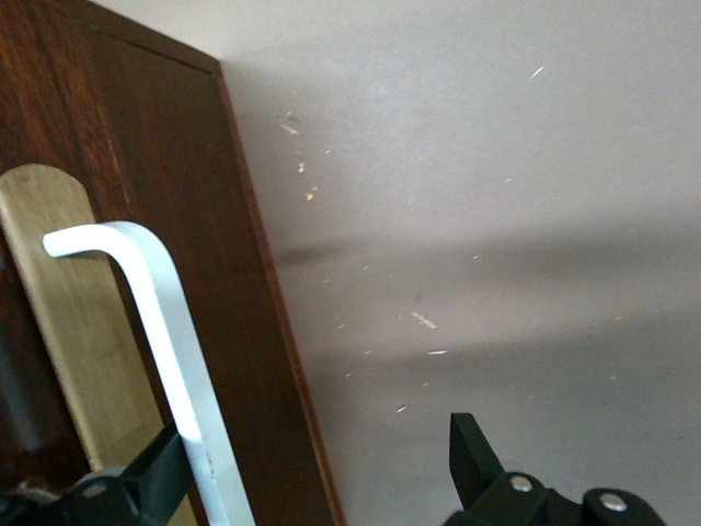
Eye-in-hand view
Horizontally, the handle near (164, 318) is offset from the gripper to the left.
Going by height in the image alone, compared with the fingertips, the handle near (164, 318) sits higher.
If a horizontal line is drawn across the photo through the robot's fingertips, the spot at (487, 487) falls below it.
